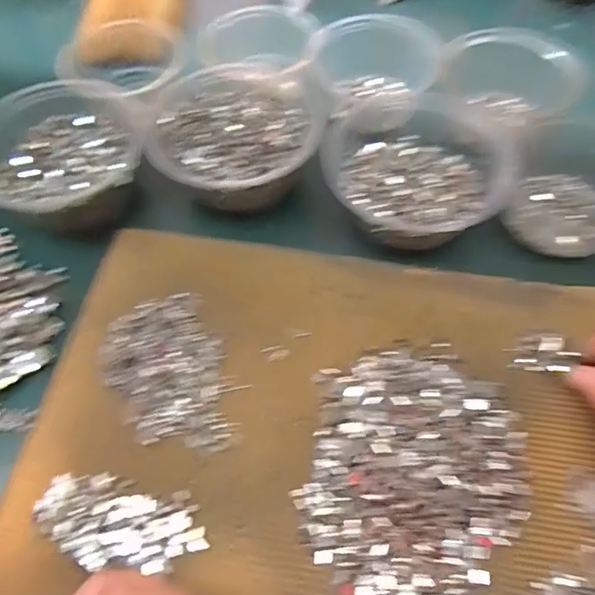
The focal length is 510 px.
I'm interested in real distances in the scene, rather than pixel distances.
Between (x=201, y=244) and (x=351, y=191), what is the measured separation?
0.122 m

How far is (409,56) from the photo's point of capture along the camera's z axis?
53.5 centimetres

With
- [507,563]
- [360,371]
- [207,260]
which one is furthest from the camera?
[207,260]

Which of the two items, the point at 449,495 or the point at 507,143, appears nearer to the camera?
the point at 449,495

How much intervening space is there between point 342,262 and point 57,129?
271mm

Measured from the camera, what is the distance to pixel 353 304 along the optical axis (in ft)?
1.240

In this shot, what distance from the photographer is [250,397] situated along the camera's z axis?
1.121 feet

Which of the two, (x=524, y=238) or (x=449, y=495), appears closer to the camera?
(x=449, y=495)

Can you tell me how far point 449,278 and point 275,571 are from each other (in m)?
0.238

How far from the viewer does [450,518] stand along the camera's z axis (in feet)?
0.962

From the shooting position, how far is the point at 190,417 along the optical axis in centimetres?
33.3

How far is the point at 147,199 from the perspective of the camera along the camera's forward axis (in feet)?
1.462

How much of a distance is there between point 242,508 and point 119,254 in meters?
0.208

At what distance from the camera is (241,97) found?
1.383ft

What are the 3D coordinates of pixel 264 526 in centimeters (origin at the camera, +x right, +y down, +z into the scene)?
(-1.9, 13.4, 29.8)

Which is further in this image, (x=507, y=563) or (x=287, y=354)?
(x=287, y=354)

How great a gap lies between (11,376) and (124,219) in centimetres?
16.0

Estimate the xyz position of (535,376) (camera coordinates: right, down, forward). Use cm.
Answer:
(16.2, 5.4, 34.5)

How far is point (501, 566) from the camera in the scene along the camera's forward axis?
286 mm

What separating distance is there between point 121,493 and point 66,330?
0.133 metres

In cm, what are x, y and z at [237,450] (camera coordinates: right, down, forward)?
(-3.8, 9.7, 32.2)

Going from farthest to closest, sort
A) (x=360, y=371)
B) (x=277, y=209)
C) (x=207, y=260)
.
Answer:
(x=277, y=209)
(x=207, y=260)
(x=360, y=371)

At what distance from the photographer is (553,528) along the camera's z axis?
29.8 centimetres
